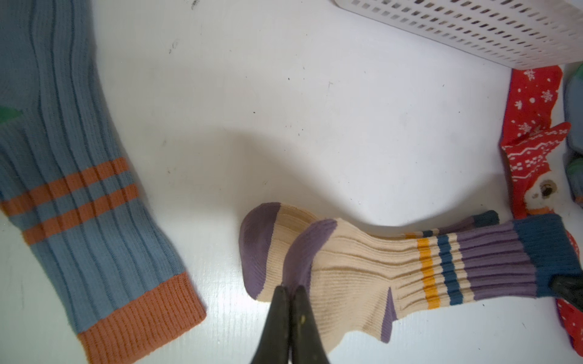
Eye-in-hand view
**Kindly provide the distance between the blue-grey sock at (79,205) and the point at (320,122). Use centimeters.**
about 19.1 cm

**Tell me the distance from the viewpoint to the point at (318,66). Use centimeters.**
about 19.0 cm

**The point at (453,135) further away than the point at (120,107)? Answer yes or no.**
yes

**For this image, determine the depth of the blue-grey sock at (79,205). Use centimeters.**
about 13.7 cm

